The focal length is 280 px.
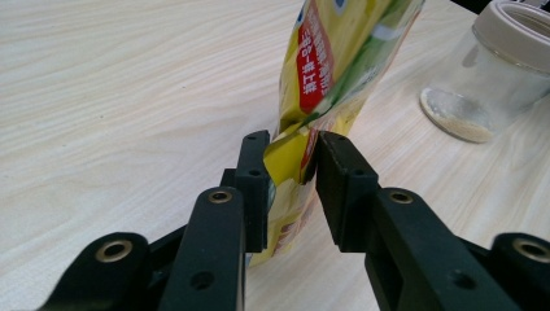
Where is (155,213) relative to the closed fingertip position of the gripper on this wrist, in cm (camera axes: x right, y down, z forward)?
(-7.9, 3.1, 5.0)

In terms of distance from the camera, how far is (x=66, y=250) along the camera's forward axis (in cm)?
14.1

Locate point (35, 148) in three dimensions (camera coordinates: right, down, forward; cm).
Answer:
(-14.7, -0.5, 17.1)

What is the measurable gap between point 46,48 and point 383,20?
269 millimetres

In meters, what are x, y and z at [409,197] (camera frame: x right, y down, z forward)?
(0.035, 0.011, 0.074)

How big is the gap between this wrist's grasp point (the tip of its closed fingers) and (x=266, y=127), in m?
0.112

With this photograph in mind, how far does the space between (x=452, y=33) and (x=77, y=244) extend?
507 mm

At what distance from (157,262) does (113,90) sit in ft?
0.626

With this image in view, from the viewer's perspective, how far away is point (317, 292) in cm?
15.2

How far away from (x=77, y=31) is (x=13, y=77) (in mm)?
71

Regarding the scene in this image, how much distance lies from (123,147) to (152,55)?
10.5 centimetres

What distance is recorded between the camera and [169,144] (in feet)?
0.631

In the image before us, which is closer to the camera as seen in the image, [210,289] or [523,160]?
[210,289]

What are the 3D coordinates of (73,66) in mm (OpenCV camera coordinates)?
(-159, -70, 220)

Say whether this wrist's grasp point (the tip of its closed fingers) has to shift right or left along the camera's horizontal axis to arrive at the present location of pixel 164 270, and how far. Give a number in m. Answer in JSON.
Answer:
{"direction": "left", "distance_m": 0.036}

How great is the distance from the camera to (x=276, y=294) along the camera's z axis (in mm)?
147

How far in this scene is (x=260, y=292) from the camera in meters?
0.147

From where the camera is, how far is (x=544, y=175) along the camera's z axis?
25.1 centimetres

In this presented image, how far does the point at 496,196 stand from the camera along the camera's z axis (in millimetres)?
223

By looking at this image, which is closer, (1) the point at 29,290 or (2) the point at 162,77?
(1) the point at 29,290

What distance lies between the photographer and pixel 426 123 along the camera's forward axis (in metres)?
0.263

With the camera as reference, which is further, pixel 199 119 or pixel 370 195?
pixel 199 119

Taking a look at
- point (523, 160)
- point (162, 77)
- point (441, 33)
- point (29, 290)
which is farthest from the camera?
point (441, 33)

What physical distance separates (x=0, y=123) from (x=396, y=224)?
0.233 m

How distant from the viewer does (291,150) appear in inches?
3.59

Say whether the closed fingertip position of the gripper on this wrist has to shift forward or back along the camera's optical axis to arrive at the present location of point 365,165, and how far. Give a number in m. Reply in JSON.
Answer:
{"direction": "back", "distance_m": 0.027}

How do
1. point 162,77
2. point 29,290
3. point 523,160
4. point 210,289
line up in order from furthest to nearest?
point 523,160 → point 162,77 → point 29,290 → point 210,289
